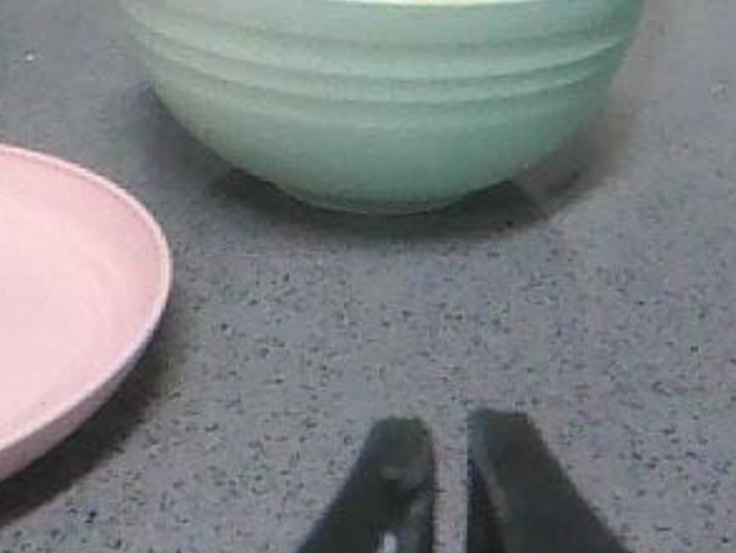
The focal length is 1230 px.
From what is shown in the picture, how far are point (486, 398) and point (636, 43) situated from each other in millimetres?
340

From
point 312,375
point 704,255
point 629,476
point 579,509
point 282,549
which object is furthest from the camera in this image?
point 704,255

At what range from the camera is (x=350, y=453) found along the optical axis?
32.7 cm

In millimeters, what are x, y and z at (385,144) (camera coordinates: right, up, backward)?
(5, 40, -377)

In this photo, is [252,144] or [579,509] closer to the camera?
[579,509]

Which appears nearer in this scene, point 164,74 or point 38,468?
point 38,468

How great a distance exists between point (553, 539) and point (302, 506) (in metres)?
0.226

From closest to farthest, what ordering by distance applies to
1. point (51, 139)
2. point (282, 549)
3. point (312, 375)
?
point (282, 549)
point (312, 375)
point (51, 139)

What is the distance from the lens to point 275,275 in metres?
0.404

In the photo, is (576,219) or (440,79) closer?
(440,79)

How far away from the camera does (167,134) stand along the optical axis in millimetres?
499

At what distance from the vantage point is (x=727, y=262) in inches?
17.03

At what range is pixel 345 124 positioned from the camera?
37.0cm

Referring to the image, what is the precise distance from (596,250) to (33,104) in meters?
0.241

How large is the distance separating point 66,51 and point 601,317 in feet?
0.992

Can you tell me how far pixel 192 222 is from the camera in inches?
17.02

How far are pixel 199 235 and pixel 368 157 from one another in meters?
0.073

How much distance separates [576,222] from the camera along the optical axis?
45.4cm

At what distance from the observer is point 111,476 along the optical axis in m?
0.314

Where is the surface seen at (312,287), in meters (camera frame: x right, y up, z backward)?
(-0.018, -0.004, -0.399)

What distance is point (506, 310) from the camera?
39.5 cm

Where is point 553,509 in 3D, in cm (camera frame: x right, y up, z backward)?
(1.4, -1.7, -9.3)

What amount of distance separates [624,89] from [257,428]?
31.3cm
